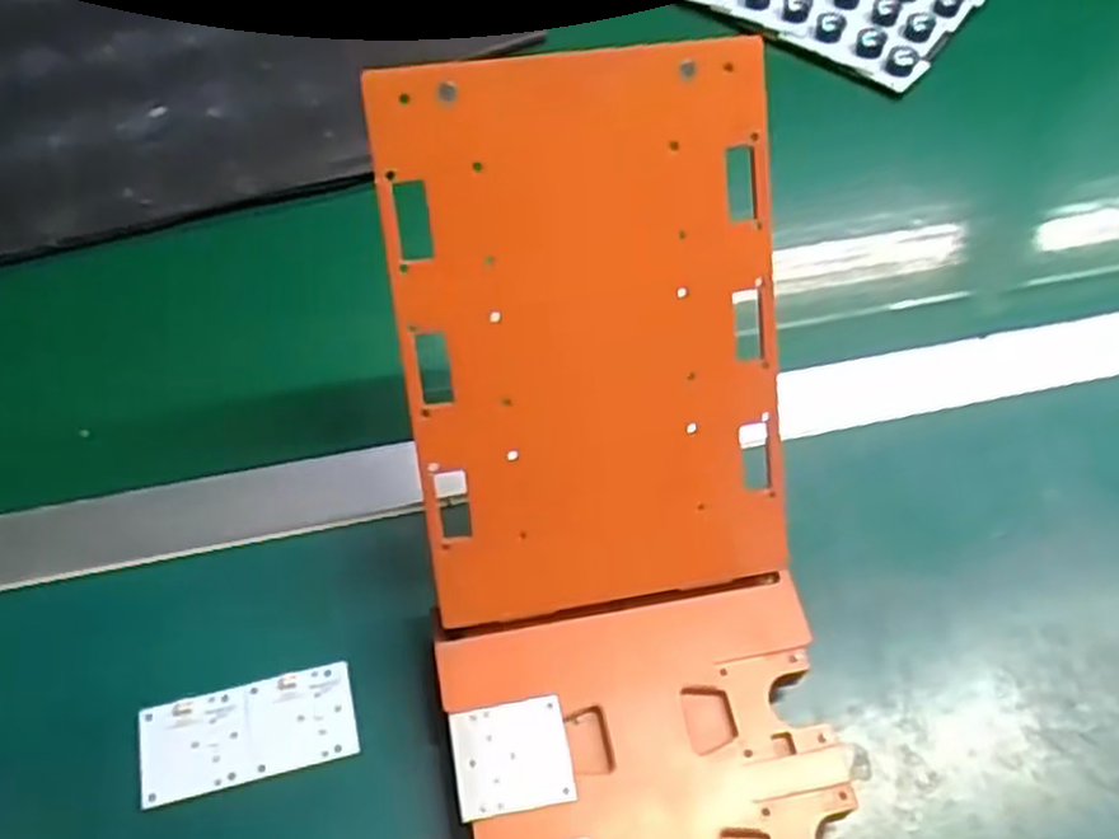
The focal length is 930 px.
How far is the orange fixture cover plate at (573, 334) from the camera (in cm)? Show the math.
Opposite edges: (573, 52), (573, 609)
True span: about 23.2 cm
Span in the image = 609 - 52 = 557 px
Distance from the camera = focal length * true span / span in the image = 930 * 23.2 / 557 = 38.7 cm
